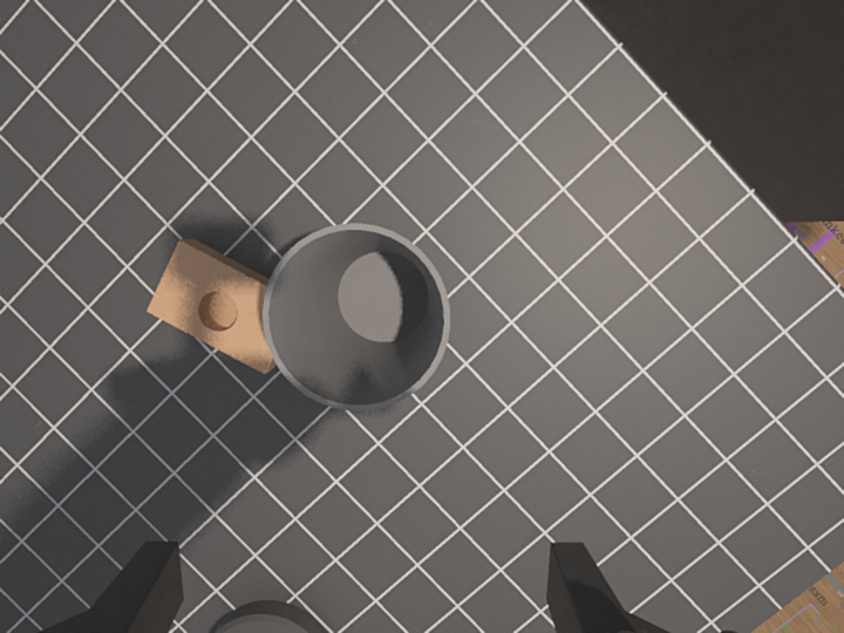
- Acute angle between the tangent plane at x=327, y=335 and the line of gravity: 8°
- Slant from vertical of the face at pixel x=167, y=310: 90°
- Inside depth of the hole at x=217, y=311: 18 mm
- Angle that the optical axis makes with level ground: 81°
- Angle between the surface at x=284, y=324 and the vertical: 8°
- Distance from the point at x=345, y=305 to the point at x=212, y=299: 87 mm
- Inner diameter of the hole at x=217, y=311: 25 mm
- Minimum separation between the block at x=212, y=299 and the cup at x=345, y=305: 15 mm
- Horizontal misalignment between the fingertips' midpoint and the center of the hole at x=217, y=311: 138 mm
